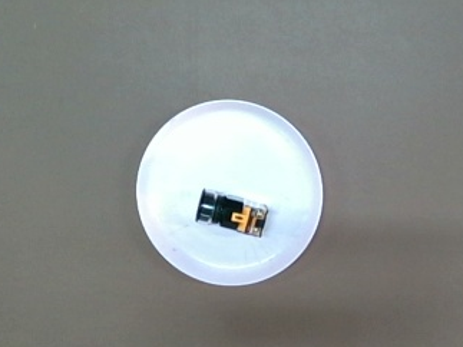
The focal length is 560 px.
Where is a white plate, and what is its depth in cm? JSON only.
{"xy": [231, 148], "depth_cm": 54.7}
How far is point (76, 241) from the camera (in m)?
0.579
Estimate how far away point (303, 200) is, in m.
0.556
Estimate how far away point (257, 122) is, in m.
0.538
